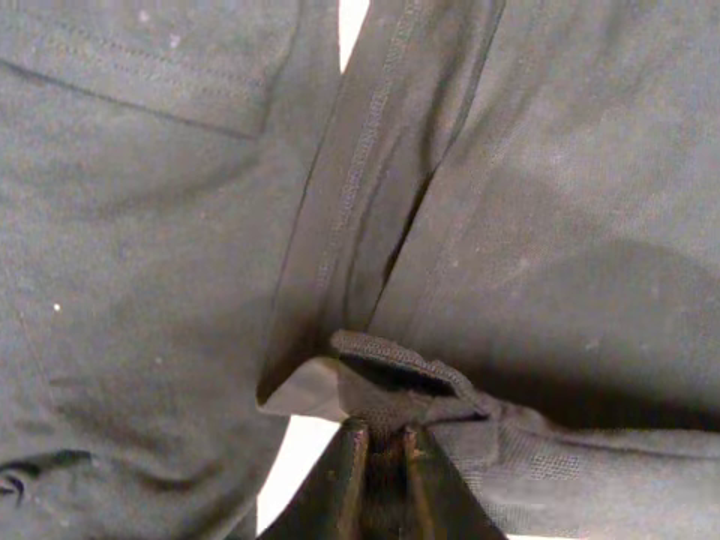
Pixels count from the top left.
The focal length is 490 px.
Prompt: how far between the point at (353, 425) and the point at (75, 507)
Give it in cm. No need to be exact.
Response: 18cm

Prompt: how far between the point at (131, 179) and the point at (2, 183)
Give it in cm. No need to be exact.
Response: 5cm

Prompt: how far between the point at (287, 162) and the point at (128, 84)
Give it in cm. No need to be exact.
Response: 6cm

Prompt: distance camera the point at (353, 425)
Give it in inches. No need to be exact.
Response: 3in

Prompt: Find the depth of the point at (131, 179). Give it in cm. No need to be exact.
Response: 19cm

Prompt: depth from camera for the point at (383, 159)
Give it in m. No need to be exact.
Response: 0.20m

